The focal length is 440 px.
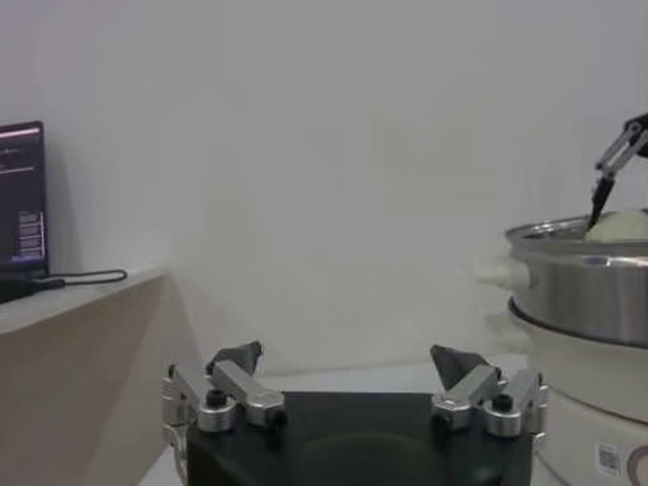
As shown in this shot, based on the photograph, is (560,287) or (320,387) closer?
(560,287)

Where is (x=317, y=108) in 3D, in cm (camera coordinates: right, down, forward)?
(-1.0, -21.0, 68.3)

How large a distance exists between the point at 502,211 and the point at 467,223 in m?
0.054

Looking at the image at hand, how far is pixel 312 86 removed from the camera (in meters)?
0.682

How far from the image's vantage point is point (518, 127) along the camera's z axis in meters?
0.651

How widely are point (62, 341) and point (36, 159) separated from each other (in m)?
0.310

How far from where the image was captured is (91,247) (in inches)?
29.03

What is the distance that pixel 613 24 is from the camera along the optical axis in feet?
2.055

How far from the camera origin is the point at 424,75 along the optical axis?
2.172ft

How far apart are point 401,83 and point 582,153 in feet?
0.957

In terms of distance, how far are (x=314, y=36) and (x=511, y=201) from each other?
0.397 m

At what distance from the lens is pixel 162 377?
0.739m

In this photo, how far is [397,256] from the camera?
682 millimetres

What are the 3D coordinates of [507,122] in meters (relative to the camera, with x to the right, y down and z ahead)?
(0.278, -0.183, 0.652)

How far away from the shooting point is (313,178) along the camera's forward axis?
69.0 cm

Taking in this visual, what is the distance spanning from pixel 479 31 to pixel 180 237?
56.9 cm

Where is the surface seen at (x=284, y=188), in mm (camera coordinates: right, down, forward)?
(-63, -87, 696)

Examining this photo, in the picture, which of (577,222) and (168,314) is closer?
(577,222)

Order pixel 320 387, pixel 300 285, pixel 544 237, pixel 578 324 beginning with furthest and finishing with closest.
pixel 300 285 → pixel 320 387 → pixel 544 237 → pixel 578 324

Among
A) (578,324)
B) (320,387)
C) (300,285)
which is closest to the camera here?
(578,324)

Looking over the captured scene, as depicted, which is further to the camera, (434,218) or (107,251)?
(107,251)

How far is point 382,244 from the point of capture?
684 mm

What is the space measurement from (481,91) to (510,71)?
51 millimetres
